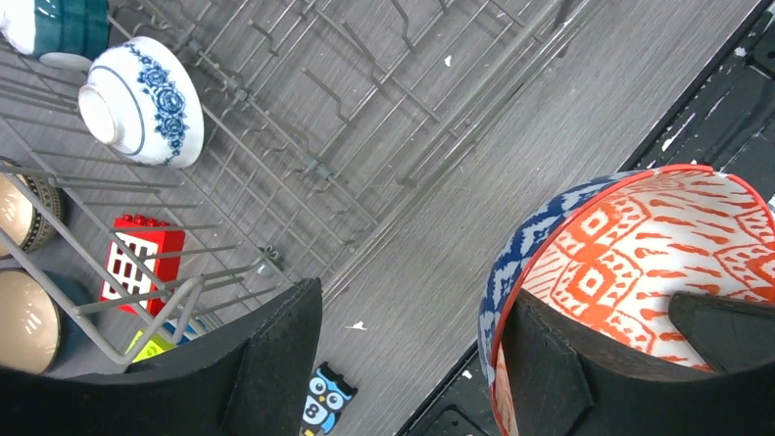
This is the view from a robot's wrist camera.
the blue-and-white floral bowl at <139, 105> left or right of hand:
left
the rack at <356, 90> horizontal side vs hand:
left
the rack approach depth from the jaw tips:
30.8 centimetres
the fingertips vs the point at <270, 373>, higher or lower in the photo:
higher
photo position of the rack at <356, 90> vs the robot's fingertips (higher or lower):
higher
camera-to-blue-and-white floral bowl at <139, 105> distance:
34.5 centimetres
